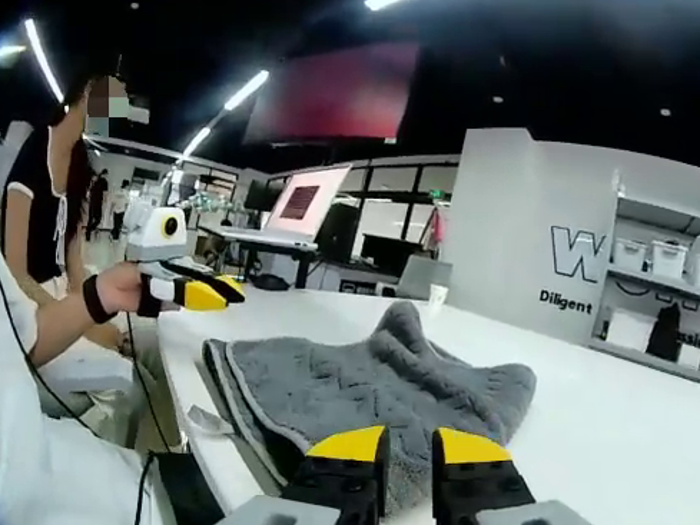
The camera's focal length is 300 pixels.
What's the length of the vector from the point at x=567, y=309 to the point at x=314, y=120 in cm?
257 centimetres.

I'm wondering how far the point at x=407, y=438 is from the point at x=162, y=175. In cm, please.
619 centimetres.

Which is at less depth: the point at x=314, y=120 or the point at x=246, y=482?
The point at x=246, y=482.

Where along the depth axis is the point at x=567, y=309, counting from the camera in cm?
217 centimetres.

